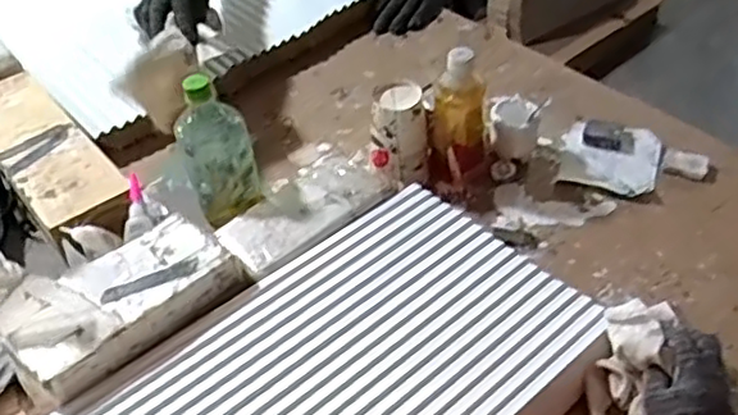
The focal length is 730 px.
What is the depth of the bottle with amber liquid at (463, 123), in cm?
90.3
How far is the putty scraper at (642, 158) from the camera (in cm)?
92.8
